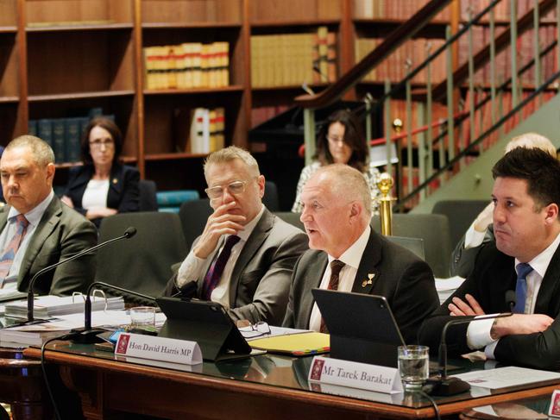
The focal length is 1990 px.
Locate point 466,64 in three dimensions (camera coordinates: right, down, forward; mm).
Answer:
(1273, -996, 13603)

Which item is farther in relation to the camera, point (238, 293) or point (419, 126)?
point (419, 126)

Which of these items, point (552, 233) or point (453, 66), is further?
point (453, 66)

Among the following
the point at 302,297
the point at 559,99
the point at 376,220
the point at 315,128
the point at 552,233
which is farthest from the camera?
the point at 315,128

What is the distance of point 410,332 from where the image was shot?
5.85 m

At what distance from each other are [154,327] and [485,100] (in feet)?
25.0

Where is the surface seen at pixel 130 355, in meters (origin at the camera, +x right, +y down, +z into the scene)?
(-0.41, 0.40, 5.46)

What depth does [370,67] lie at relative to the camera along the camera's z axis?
12361 millimetres

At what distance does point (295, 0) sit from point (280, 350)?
10.00m

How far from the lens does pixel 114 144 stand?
12.1 meters

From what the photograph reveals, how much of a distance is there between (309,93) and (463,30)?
3275mm

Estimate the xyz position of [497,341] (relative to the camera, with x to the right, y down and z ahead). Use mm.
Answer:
(566, 344, 5182)

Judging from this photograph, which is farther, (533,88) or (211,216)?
(533,88)

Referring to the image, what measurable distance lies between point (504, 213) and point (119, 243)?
4.21m

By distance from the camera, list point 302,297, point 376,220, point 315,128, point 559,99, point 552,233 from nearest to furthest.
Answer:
point 552,233
point 302,297
point 376,220
point 559,99
point 315,128

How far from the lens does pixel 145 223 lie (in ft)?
31.7

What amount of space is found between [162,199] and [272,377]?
8982 millimetres

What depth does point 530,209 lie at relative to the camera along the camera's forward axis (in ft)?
17.6

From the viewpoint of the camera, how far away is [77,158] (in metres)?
13.4

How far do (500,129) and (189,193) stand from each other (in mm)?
2666

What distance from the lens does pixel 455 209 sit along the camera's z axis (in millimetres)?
9946

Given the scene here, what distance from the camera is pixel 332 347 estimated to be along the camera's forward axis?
493 centimetres

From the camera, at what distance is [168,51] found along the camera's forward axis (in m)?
13.9
